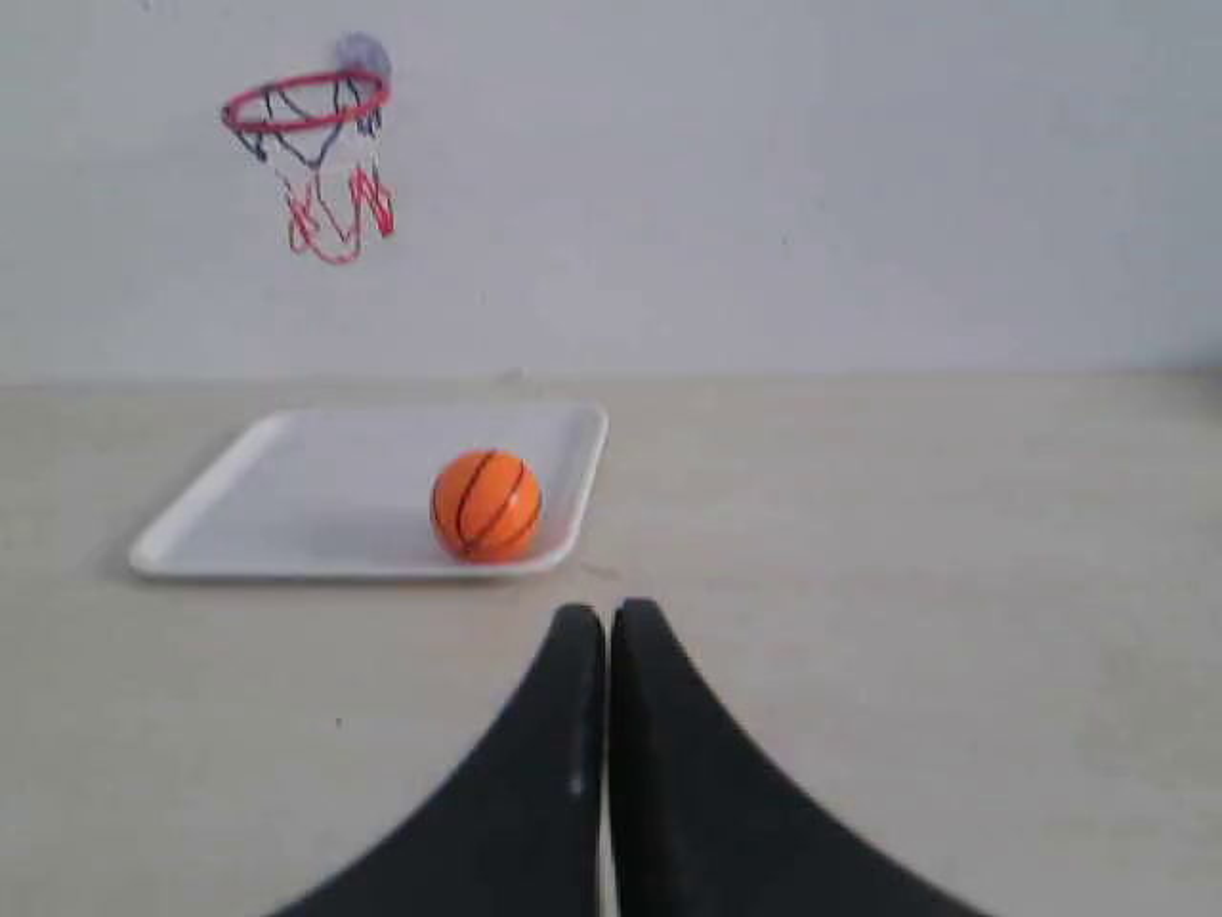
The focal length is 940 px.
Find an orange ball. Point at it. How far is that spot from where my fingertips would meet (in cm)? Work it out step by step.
Where the fingertips would meet: at (604, 670), depth ≈ 12.0 cm
Orange ball: at (487, 505), depth ≈ 48.2 cm
Ahead = object depth − fingertip depth = 48.2 − 12.0 = 36.2 cm
Right of the fingertips ≈ -6.1 cm
Down from the fingertips ≈ 1.2 cm
Straight-line distance = √(ahead² + right² + down²) = √(36.2² + (-6.1)² + 1.2²) = 36.7 cm
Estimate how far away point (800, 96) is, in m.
0.607
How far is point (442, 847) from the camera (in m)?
0.068
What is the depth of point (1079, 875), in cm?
31.7
